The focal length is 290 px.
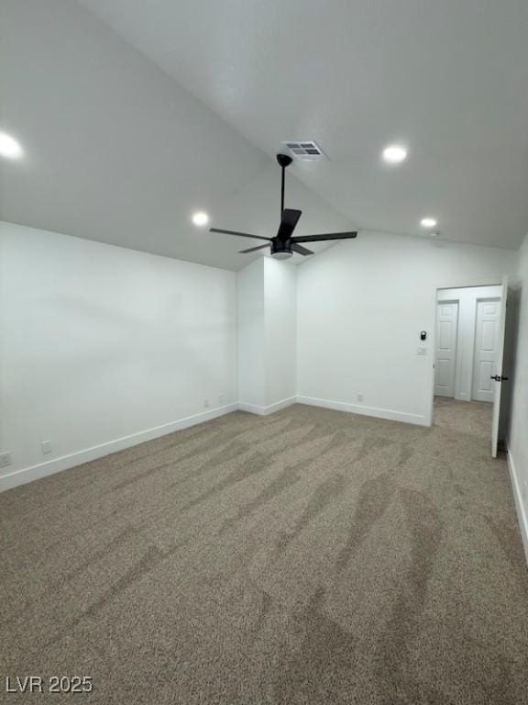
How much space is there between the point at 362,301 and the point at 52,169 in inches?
169

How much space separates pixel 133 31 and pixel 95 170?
111cm

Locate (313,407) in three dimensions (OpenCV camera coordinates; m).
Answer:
(0.94, 1.03, 5.49)

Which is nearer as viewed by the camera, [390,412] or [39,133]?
[39,133]

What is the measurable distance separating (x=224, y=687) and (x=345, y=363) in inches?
175

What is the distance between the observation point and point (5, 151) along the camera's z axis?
2002 millimetres

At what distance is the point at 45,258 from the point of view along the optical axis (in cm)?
295

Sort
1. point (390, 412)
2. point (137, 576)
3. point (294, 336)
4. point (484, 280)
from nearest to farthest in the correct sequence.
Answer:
point (137, 576), point (484, 280), point (390, 412), point (294, 336)

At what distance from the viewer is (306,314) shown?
5547mm

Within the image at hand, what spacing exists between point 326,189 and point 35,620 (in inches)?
157

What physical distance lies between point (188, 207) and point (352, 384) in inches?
148

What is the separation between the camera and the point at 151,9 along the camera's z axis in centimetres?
135

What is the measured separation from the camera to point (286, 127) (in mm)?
2078

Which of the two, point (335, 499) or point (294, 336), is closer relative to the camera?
point (335, 499)

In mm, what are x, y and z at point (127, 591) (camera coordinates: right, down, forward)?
(-791, 1387, 1696)

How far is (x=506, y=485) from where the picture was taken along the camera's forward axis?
2822mm

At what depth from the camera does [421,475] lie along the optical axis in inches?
119

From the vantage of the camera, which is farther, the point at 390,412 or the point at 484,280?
the point at 390,412

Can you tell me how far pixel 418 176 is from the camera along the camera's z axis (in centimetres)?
231

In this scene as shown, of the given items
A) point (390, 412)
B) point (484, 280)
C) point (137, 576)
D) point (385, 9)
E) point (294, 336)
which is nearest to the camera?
point (385, 9)

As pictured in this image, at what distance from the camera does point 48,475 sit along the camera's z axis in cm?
302

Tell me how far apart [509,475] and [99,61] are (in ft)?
15.3

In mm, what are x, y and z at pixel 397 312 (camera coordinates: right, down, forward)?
(2116, -633, 4633)
